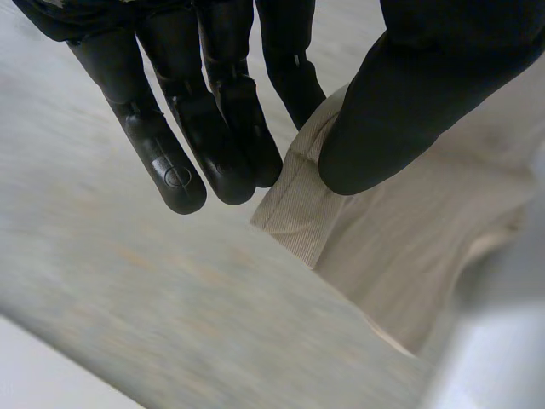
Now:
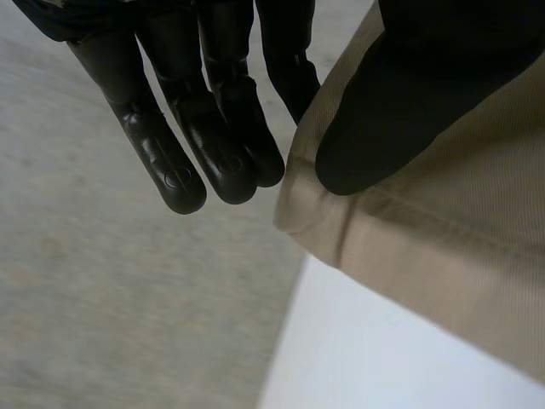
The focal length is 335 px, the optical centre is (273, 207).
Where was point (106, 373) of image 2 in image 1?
[260, 382]
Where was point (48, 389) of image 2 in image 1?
[213, 383]
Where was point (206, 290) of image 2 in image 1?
[363, 324]
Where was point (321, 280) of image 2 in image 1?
[502, 337]
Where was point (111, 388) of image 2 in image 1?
[263, 397]
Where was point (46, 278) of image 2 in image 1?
[227, 283]
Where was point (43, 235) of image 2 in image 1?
[231, 246]
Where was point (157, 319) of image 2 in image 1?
[313, 342]
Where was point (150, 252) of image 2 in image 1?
[316, 277]
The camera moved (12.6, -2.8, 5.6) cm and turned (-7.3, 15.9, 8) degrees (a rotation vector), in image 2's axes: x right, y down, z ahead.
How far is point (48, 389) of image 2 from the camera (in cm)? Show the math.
Match in image 1: (213, 383)
Lens distortion: small
With the camera's turn undone = (213, 383) rotated by (7.3, -15.9, -8) degrees = (140, 356)
Parallax in x = 140 - 48 = 92 px
Pixels from centre = 140 - 273 = -133 px
Depth = (focal length * move right - pixels from centre * move ahead) / parallax = (335 * 12.6 - (-133) * 5.6) / 92 = (4221 - (-744.8)) / 92 = 4965.8 / 92 = 54.0 cm
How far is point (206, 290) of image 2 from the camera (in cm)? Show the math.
Match in image 1: (363, 324)
Lens distortion: small
With the camera's turn undone = (363, 324) rotated by (7.3, -15.9, -8) degrees = (278, 268)
Parallax in x = 278 - 206 = 72 px
Pixels from centre = 278 - 273 = 5 px
Depth = (focal length * move right - pixels from centre * move ahead) / parallax = (335 * 12.6 - 5 * 5.6) / 72 = (4221 - 28) / 72 = 4193 / 72 = 58.2 cm
